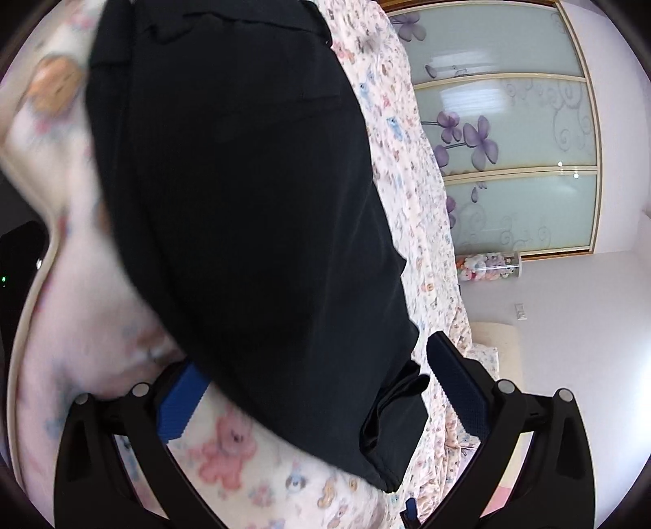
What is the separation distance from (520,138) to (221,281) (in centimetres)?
239.1

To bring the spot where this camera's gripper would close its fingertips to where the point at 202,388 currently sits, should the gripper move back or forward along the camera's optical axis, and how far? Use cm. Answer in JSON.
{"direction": "back", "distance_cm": 4.8}

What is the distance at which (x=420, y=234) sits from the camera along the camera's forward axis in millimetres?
530

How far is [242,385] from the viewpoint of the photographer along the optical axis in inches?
3.91

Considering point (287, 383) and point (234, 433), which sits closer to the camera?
point (234, 433)

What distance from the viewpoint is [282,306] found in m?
0.117

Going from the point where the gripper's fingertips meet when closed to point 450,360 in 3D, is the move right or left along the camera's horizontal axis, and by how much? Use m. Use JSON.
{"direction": "right", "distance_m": 0.049}

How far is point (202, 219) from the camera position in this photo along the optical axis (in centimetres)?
8.5

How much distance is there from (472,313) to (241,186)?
7.193 feet

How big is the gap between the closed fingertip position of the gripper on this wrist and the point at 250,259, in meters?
0.056

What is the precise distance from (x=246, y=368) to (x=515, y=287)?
2492 millimetres

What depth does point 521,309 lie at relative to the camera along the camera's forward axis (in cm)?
161.9

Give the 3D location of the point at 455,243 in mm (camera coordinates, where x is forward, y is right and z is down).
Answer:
(2279, 1320, -222)

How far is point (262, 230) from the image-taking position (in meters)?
0.107

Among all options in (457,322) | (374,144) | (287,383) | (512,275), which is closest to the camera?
(287,383)

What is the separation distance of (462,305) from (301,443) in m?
1.510

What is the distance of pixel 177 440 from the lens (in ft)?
0.220

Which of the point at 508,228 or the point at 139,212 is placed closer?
the point at 139,212

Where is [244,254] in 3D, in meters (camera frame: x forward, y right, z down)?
(0.101, -0.034, -0.005)

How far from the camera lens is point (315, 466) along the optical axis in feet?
0.465

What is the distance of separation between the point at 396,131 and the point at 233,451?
0.526 m

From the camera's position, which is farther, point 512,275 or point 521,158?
point 512,275

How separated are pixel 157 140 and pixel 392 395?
33.1cm

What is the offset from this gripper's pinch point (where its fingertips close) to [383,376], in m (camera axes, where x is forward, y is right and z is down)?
(0.122, 0.066, 0.088)

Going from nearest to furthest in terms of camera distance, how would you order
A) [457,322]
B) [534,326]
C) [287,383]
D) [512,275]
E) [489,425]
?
1. [489,425]
2. [287,383]
3. [457,322]
4. [534,326]
5. [512,275]

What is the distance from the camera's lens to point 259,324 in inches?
4.23

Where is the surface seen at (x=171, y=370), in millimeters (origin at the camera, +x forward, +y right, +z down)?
(73, -57, 38)
